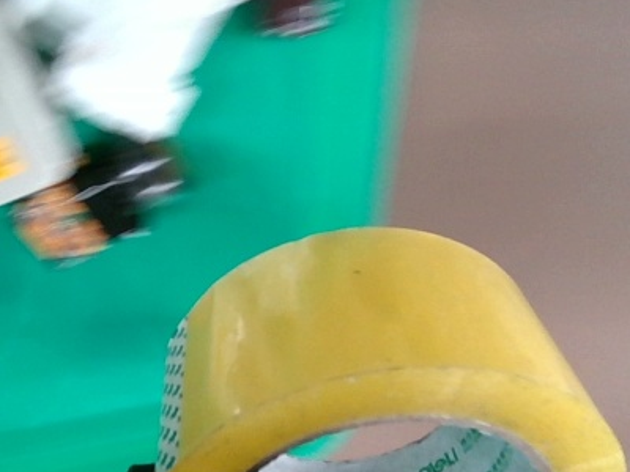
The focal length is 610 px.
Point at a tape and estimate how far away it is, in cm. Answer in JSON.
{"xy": [358, 326], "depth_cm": 12.6}
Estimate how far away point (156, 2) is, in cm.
20.0
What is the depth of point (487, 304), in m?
0.134
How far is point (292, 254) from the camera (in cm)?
15.1
